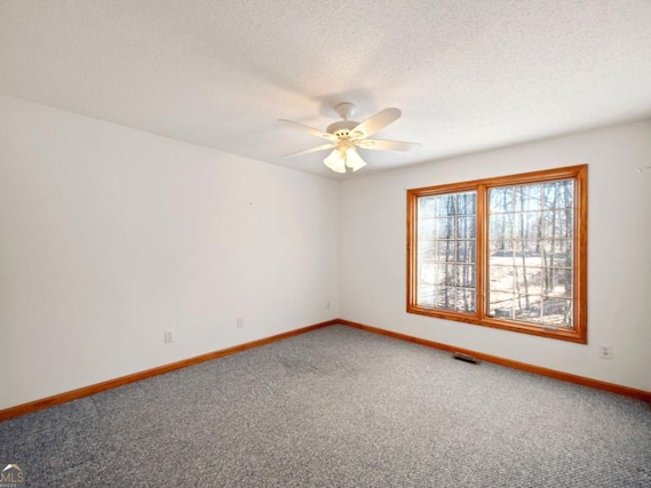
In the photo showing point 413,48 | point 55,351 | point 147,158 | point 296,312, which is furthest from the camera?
point 296,312

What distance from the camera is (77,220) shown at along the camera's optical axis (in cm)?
253

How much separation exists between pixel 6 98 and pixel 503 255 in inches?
188

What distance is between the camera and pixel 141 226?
9.55 ft

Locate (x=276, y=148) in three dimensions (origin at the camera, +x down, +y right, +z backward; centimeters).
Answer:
(-109, -56, -343)

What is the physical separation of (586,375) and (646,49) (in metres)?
2.69

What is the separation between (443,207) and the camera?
408 centimetres

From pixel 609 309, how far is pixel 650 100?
5.74 feet

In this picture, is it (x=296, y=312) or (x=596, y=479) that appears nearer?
(x=596, y=479)

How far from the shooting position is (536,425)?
225 cm

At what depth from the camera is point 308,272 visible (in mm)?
4647

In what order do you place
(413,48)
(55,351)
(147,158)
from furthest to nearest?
1. (147,158)
2. (55,351)
3. (413,48)

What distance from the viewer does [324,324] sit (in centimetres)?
484

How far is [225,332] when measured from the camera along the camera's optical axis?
361 cm

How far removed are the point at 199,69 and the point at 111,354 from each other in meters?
2.55

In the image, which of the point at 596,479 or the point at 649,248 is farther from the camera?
the point at 649,248

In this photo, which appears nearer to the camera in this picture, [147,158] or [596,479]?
[596,479]

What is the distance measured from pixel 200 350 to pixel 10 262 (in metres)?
1.84

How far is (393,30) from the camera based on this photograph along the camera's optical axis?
1553 millimetres

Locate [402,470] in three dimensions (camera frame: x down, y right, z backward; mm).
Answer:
(1319, 444, -1784)

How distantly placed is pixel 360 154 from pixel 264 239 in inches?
64.7

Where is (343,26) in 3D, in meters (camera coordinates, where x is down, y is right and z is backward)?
(-1.09, 0.09, -1.53)

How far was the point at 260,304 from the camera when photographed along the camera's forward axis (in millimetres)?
3999
